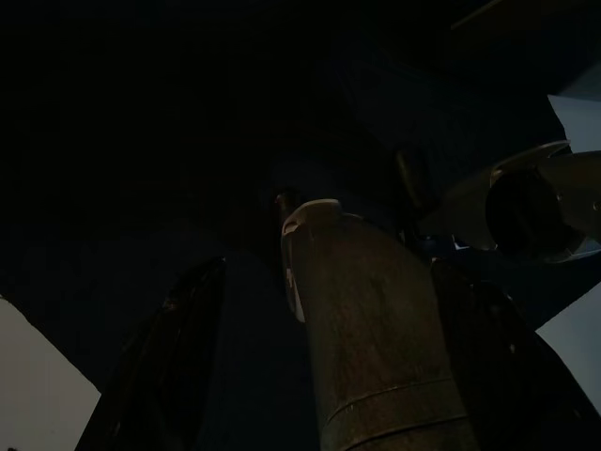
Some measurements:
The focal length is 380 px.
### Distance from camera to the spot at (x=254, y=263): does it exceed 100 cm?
No.

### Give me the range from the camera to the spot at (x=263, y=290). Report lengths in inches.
24.8 in.

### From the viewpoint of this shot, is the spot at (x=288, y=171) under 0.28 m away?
No.

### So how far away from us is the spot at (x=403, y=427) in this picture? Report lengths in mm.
104 mm.

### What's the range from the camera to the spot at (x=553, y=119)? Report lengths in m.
0.740 m.

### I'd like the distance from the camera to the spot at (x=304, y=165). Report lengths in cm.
62.0 cm.

